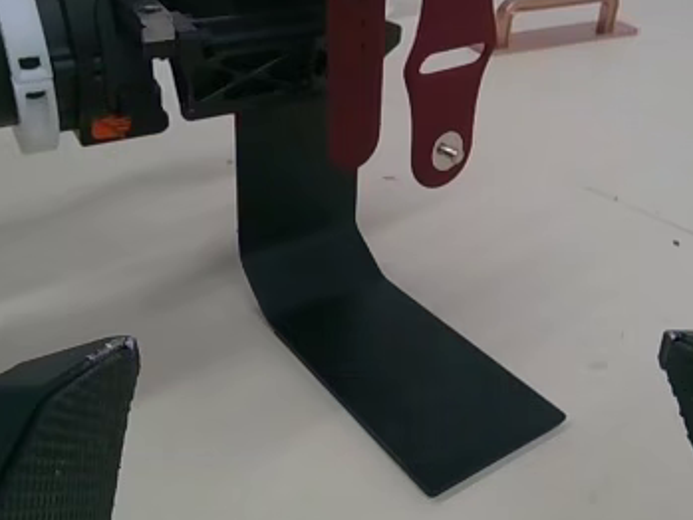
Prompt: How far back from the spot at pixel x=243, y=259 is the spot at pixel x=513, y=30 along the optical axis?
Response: 11.3 inches

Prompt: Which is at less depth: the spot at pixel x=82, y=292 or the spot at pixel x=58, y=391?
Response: The spot at pixel x=58, y=391

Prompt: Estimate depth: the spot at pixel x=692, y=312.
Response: 11.5 inches

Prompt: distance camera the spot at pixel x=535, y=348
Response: 10.7 inches

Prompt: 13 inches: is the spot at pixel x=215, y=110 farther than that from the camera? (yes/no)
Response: No

